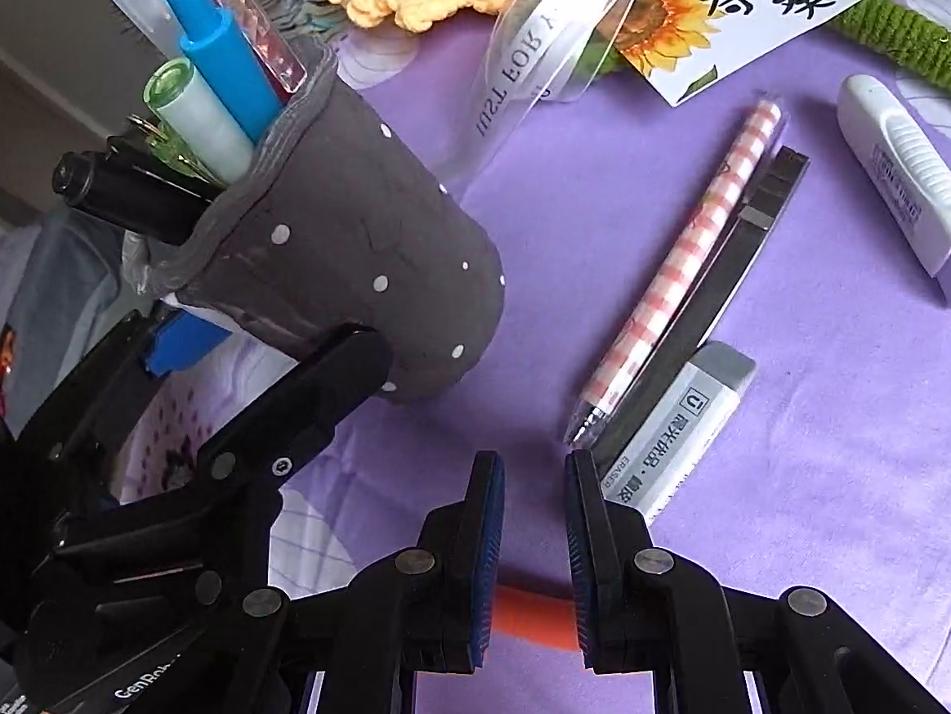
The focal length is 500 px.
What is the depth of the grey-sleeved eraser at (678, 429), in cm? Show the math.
Physical size ~ 1.7 cm
Edges: (652, 409), (707, 450)
Size in pixels = sqrt((707 - 652)**2 + (450 - 409)**2) = 69 px
Distance from the camera = focal length * physical size / size in pixels = 500 * 1.7 / 69 = 12.3 cm
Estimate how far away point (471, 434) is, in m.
0.151
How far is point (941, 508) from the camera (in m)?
0.094
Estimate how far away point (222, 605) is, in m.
0.067
